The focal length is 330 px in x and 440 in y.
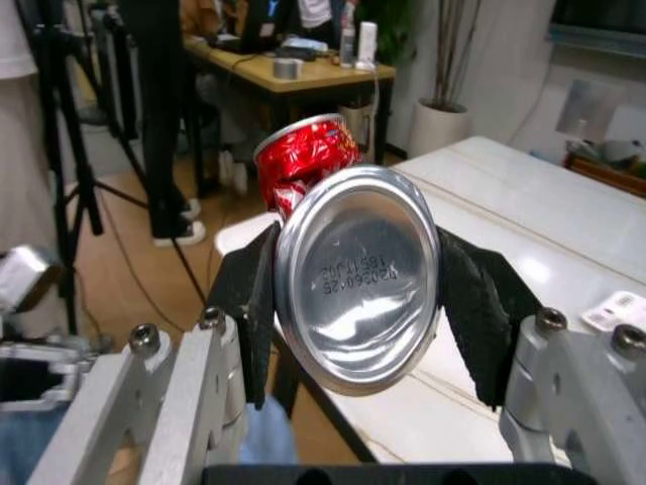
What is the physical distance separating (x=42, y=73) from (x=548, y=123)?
2.54 metres

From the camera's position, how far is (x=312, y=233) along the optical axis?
11.8cm

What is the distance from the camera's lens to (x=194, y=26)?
6.506ft

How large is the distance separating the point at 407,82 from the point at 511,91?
2.844ft

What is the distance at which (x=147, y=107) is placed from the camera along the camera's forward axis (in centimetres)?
156.0

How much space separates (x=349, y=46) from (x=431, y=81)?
4.517 feet

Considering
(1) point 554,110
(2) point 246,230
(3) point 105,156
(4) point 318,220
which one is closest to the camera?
(4) point 318,220

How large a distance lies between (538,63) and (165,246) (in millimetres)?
2442

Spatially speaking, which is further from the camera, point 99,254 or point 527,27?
point 527,27

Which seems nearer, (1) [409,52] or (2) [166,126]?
(2) [166,126]

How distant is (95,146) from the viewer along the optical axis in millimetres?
2606

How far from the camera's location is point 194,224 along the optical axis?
1841 millimetres

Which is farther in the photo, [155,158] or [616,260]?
[155,158]

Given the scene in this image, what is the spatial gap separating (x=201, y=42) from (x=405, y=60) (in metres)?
1.73

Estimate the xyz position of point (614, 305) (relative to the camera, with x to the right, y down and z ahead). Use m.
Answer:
(0.373, 0.056, 0.411)

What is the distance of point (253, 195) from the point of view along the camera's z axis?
2270 millimetres

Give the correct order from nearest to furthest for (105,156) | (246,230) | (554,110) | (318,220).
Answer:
(318,220) → (246,230) → (554,110) → (105,156)

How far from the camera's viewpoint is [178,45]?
1525mm

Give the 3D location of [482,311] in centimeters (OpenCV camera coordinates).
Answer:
(4.8, 1.4, 9.5)

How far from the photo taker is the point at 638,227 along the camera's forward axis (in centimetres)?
57.7

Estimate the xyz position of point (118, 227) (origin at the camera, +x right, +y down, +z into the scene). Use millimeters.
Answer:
(-1166, -80, 1886)

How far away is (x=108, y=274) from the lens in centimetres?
159.5

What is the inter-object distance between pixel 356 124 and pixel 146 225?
1467 mm
